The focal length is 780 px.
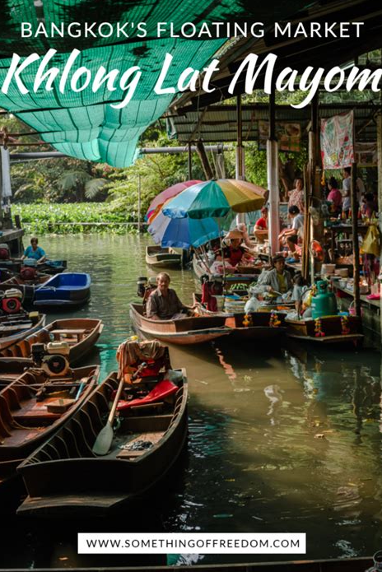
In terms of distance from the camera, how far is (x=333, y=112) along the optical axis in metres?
19.3

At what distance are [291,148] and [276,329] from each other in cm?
900

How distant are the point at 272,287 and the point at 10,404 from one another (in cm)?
636

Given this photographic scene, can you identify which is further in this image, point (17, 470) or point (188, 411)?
point (188, 411)

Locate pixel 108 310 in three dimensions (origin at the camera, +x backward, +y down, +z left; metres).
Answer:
(-17.75, 0.56, 1.88)

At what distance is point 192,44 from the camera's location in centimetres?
644

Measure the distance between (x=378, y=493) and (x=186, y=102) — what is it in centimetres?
1097

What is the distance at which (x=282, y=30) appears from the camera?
8.98 metres

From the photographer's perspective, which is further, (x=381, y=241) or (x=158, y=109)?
(x=381, y=241)

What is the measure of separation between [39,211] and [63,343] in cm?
3707

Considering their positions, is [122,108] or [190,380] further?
[190,380]

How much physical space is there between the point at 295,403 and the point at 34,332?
4.84 m

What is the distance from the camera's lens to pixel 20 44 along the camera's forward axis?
4.84 metres

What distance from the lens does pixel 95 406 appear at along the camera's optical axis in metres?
7.92

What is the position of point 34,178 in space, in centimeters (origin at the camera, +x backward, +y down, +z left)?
(-5450, -753, 1089)

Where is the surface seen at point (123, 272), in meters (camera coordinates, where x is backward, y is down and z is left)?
(-24.71, -0.44, 2.15)

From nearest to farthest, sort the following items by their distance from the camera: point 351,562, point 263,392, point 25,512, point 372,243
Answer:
point 351,562, point 25,512, point 263,392, point 372,243

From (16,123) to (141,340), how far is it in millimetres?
39844

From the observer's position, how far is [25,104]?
320 inches

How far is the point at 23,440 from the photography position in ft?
24.2

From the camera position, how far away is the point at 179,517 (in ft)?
21.8

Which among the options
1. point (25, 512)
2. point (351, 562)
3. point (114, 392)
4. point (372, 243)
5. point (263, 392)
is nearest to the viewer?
point (351, 562)

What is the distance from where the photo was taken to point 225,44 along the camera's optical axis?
11891 mm
